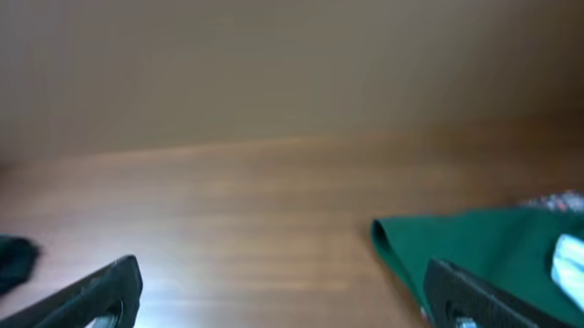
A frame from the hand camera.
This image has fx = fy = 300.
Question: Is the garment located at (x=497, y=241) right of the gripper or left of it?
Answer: Right.

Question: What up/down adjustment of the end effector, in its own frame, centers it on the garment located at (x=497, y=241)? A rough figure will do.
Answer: 17 centimetres down.

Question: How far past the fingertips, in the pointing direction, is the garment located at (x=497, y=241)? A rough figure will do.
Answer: About 23 centimetres.

